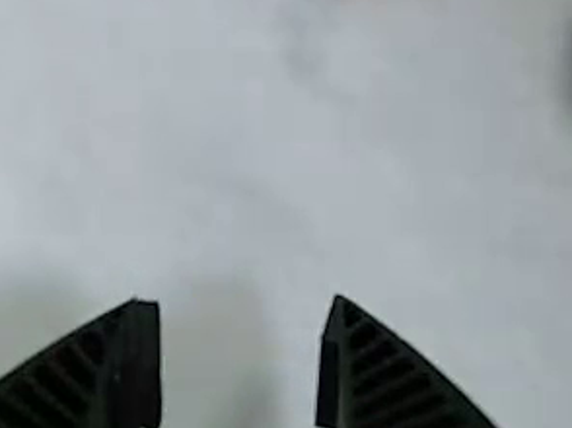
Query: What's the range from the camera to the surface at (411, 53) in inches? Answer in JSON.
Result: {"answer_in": 5.7}
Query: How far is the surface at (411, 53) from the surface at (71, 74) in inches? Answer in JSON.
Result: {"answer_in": 2.2}
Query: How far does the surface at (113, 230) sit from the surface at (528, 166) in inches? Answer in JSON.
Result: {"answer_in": 2.6}
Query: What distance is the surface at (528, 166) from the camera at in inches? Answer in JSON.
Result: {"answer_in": 5.6}
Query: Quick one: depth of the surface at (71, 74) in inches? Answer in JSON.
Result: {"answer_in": 5.7}
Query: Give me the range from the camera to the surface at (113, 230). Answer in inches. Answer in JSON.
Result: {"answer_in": 5.6}
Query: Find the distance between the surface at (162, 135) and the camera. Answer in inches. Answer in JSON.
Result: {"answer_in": 5.7}
